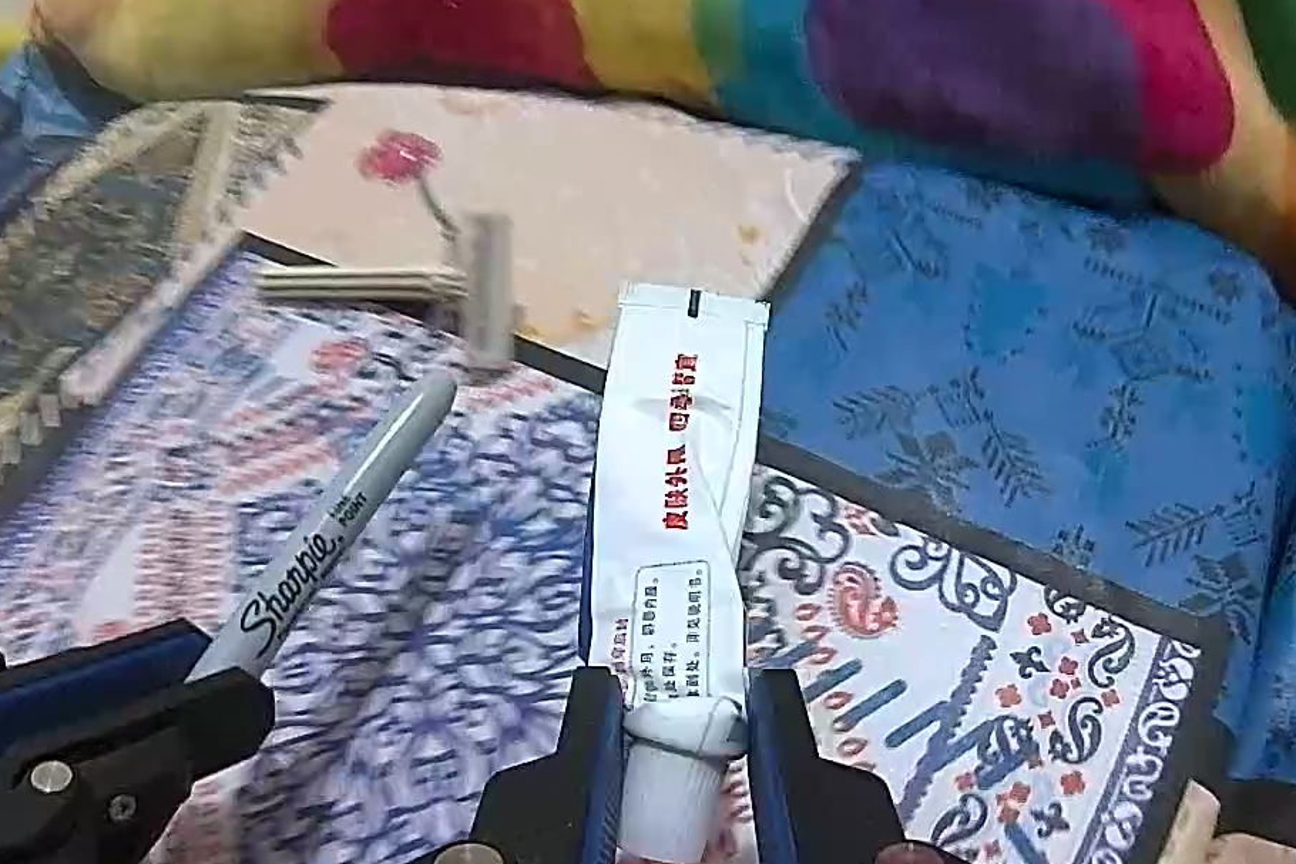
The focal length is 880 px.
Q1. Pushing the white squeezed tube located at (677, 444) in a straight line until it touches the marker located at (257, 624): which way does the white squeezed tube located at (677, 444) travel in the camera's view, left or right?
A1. left

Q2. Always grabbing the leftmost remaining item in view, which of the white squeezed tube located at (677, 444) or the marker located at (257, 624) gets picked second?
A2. the white squeezed tube

